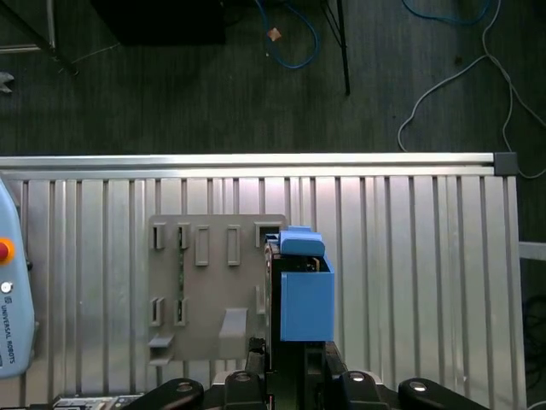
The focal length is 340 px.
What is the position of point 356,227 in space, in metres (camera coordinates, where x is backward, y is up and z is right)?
(-0.529, -0.029, 0.130)

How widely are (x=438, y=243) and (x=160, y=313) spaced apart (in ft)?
1.441

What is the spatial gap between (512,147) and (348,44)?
32.64 inches

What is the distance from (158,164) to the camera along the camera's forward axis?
0.515m

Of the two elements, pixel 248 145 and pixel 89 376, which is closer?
pixel 89 376

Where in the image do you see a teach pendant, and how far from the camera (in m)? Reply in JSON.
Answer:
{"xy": [13, 291], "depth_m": 0.456}

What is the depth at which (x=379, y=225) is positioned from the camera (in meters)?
0.532

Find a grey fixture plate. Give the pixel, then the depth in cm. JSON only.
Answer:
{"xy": [206, 283], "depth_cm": 50.3}

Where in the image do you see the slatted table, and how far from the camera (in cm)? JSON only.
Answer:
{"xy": [409, 273], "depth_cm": 53.0}

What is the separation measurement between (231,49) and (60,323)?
1.223m

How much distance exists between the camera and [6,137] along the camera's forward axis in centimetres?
132.2

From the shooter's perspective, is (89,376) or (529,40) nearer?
(89,376)

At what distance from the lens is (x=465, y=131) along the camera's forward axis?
1.425m

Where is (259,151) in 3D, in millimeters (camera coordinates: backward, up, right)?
(-1366, 231, -55)

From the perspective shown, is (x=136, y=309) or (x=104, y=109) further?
(x=104, y=109)

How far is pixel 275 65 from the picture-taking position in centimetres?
139.3

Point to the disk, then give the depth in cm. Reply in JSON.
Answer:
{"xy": [303, 291], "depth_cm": 12.1}

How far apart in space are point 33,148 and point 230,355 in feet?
4.520

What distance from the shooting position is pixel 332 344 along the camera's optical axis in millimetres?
140

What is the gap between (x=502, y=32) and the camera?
146.3 centimetres

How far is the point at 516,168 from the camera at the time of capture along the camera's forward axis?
54.3cm
